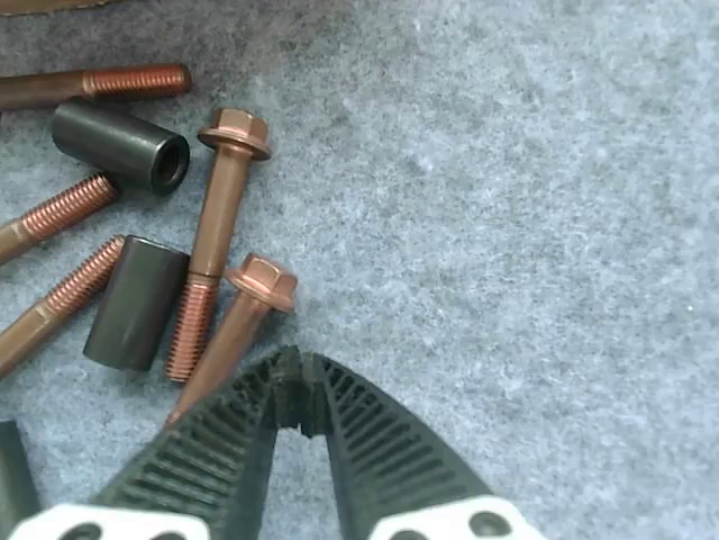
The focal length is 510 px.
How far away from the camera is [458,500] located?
8.2 centimetres

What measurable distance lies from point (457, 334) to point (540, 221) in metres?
0.036

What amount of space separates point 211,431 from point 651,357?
0.333ft

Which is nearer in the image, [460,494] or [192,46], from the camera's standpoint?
[460,494]

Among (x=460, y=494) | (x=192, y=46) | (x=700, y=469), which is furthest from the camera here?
(x=192, y=46)

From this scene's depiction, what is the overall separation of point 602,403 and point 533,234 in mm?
44

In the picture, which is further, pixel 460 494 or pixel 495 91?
pixel 495 91

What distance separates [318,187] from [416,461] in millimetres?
78

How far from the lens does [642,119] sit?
0.129m

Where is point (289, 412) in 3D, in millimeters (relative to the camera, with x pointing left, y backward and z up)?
(17, -111, -31)

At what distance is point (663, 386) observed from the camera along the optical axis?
0.398 ft

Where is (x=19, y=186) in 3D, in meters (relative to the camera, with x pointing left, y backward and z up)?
(0.103, -0.151, 0.025)

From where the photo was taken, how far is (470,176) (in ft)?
0.437

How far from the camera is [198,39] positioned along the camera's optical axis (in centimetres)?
14.9

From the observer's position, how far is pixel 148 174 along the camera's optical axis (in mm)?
134

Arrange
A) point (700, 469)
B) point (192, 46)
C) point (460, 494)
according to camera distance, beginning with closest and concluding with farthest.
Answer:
point (460, 494)
point (700, 469)
point (192, 46)

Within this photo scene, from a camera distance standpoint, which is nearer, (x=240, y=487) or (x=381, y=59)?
(x=240, y=487)

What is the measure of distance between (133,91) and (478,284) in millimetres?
111

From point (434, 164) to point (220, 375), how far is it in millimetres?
77

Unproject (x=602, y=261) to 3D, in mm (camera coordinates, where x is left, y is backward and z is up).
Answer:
(-59, -126, 2)

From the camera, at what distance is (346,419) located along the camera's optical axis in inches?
3.95

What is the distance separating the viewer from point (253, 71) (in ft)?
0.476

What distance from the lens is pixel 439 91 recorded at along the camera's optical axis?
0.449 feet
